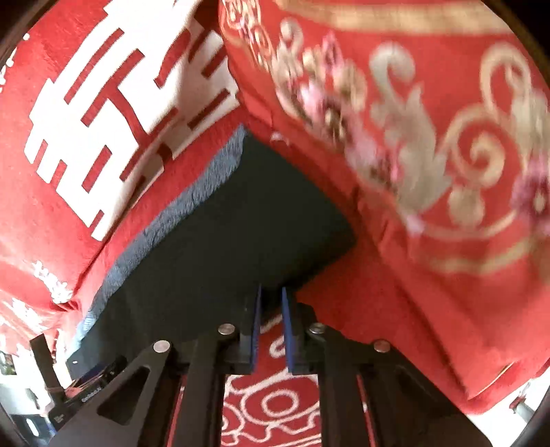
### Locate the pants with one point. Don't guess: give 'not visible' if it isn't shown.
[219, 241]

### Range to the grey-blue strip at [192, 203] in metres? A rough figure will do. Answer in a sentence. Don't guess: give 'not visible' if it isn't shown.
That's 0.21 m.

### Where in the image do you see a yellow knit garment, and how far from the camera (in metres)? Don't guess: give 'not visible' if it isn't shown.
not visible

